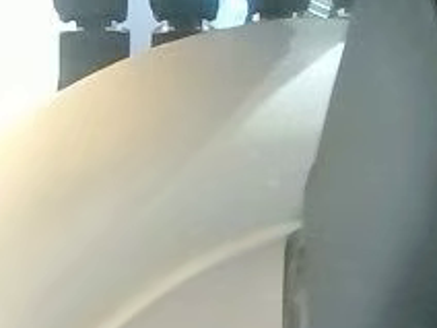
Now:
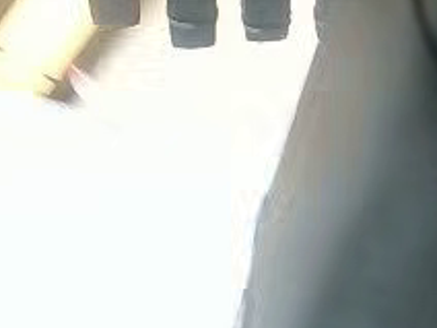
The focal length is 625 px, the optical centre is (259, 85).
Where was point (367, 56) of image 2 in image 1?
moved
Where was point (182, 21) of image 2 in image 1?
moved
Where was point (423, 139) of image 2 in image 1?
on the gripper
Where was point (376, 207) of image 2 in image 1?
on the gripper
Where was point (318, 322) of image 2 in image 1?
on the gripper
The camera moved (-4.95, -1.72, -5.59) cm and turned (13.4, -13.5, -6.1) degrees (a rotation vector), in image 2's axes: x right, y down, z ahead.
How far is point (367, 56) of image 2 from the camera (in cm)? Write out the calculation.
Match in image 1: it moved, so can't triangulate
Depth ≈ 6.4 cm
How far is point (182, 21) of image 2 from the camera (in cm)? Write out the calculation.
Match in image 1: it moved, so can't triangulate
Depth ≈ 16.0 cm
